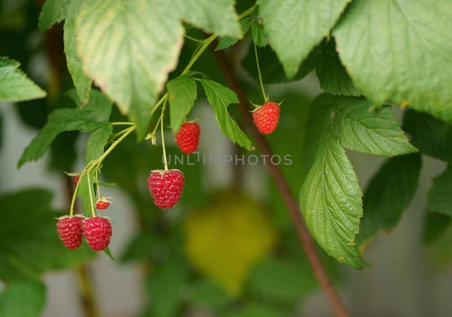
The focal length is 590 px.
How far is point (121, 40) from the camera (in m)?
0.268
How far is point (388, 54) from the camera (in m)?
0.282
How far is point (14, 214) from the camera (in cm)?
46.7
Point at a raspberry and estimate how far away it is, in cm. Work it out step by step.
Location: (166, 187)
Endpoints: (164, 208), (167, 170)
Size in the image = sqrt((167 - 164)**2 + (208 - 170)**2) = 38 px
Actual size ~ 2.1 cm
Distance = focal length * actual size / size in the image = 590 * 2.1 / 38 = 32.6 cm
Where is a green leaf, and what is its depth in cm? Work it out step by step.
Location: (332, 194)
Endpoints: (320, 95), (339, 260)
Size in the image = sqrt((339 - 320)**2 + (260 - 95)**2) = 166 px
Actual size ~ 9.1 cm
Distance = focal length * actual size / size in the image = 590 * 9.1 / 166 = 32.3 cm
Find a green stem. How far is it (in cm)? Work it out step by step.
Location: (258, 67)
Endpoints: (251, 20), (265, 101)
Size in the image = sqrt((265 - 251)**2 + (101 - 20)**2) = 82 px
Actual size ~ 4.7 cm
Distance = focal length * actual size / size in the image = 590 * 4.7 / 82 = 33.8 cm
